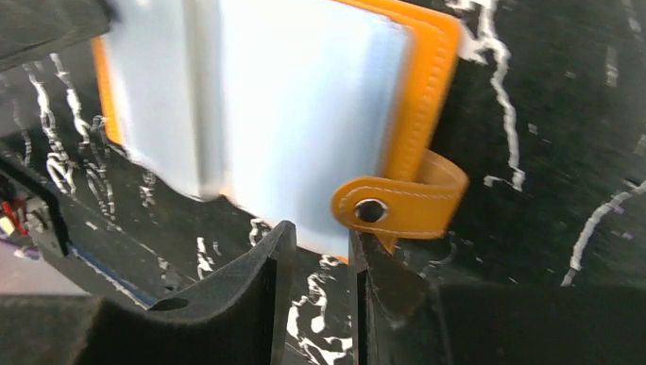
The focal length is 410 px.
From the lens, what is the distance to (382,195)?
0.12 m

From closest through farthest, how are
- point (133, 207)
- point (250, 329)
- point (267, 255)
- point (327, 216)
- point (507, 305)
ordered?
point (507, 305)
point (250, 329)
point (267, 255)
point (327, 216)
point (133, 207)

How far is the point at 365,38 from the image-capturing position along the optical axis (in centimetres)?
11.3

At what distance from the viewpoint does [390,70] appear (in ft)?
0.37

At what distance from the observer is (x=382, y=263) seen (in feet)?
0.33

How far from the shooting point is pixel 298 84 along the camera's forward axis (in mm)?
132

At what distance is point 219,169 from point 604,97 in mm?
139

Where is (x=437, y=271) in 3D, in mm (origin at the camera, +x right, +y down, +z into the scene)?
(44, 34, 154)

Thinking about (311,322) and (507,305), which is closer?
(507,305)

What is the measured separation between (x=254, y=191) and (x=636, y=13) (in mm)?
134

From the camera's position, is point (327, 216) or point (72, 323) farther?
point (327, 216)

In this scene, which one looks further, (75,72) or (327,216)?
(75,72)

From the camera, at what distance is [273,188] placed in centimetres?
16.1

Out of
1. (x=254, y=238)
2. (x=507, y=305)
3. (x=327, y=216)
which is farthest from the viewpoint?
(x=254, y=238)

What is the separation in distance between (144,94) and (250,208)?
66 mm

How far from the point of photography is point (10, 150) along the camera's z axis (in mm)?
321

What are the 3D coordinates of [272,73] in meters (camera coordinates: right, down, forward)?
(-0.017, -0.036, 0.136)

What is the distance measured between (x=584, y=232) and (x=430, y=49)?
7.1 cm

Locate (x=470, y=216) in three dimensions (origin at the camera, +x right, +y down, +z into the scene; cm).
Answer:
(5.0, 1.1, 13.5)

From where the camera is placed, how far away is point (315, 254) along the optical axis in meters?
0.19

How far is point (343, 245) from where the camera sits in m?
0.15

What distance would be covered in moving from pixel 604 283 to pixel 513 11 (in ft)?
0.28

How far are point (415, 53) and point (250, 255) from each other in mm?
71
